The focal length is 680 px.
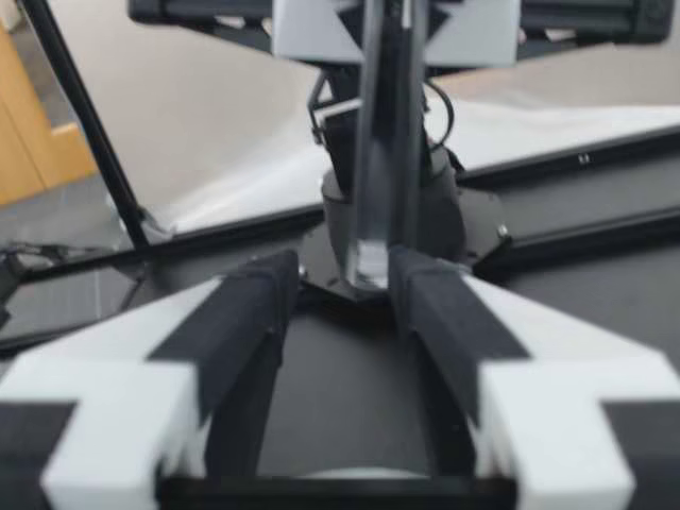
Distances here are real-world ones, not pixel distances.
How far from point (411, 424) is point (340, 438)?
51mm

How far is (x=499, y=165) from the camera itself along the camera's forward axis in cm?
81.5

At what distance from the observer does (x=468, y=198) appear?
0.724m

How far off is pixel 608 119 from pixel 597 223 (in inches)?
12.55

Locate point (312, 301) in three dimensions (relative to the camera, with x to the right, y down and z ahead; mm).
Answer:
(-23, 35, 652)

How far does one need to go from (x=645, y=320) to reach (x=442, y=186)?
0.660 feet

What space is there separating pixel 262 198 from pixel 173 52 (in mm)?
212

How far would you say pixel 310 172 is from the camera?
0.916m

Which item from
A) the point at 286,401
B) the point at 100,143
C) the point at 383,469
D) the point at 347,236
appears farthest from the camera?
the point at 100,143

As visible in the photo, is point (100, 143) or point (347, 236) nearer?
point (347, 236)

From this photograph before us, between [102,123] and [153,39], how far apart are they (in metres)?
0.112

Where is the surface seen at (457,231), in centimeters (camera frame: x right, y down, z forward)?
(11.3, -3.2, 63.3)

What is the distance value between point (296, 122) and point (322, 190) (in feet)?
1.017

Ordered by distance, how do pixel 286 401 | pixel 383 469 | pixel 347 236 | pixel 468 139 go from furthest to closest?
pixel 468 139 > pixel 347 236 > pixel 286 401 > pixel 383 469

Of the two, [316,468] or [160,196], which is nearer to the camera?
[316,468]

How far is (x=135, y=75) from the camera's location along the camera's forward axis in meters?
0.777

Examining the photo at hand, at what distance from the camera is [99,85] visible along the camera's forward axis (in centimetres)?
76.0

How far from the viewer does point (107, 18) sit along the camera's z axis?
73.7cm

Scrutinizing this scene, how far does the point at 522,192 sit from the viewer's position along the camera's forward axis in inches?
29.96

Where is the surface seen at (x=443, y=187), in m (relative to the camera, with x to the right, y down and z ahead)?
(0.095, -0.069, 0.605)

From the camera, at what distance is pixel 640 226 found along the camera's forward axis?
0.623m

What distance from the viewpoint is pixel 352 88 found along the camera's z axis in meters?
0.550
